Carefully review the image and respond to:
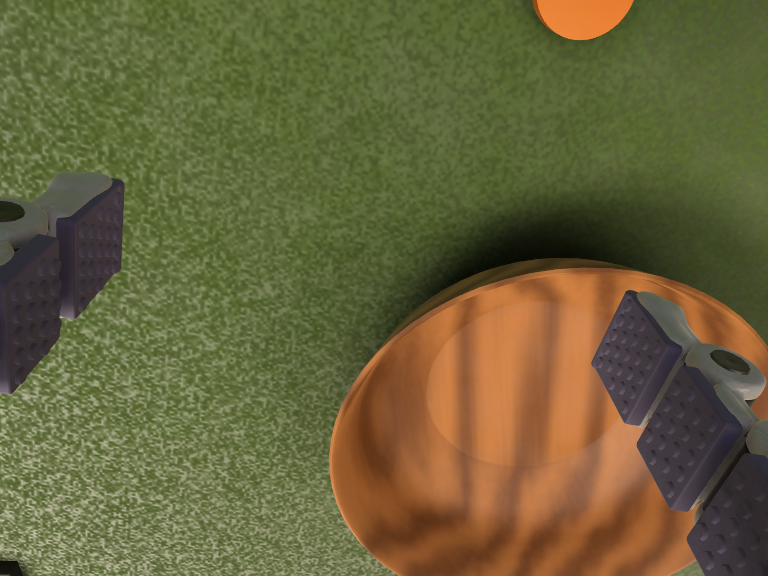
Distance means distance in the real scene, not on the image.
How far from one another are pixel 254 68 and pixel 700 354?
329 mm

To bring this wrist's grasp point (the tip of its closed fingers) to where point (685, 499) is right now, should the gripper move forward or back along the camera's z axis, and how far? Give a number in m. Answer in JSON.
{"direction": "back", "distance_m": 0.031}

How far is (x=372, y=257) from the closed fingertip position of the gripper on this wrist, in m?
0.299

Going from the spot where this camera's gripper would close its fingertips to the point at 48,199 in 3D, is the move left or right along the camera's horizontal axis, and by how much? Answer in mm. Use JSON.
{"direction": "left", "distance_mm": 62}

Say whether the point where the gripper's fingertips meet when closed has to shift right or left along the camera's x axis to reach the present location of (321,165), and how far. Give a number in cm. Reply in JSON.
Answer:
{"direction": "left", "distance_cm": 3.9}

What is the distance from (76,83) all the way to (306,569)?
467 mm

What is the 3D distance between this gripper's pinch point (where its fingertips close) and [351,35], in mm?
271

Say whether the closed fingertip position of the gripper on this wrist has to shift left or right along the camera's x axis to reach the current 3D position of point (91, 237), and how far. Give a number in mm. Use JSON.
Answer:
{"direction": "left", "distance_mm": 56}

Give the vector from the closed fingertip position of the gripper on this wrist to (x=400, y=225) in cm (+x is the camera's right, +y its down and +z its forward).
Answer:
(1.3, -4.1, 28.6)

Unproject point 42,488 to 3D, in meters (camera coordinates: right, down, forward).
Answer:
(-0.299, 0.176, 0.556)

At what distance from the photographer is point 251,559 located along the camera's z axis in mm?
602

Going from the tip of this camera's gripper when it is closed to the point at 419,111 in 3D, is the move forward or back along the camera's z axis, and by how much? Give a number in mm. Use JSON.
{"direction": "forward", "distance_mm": 249}

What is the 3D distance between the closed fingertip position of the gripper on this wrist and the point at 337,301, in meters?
0.317

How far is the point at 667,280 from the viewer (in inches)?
13.95

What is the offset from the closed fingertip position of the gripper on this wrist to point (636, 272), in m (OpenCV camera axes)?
(0.142, -0.006, 0.202)

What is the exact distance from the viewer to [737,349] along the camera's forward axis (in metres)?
0.405

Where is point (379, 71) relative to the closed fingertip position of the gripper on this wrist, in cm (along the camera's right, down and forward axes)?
(-0.1, -12.9, 23.7)

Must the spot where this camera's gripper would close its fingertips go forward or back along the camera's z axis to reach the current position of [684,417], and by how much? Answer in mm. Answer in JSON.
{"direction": "back", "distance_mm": 29}

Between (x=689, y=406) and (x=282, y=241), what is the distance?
351 mm

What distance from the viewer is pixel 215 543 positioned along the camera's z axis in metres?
0.591
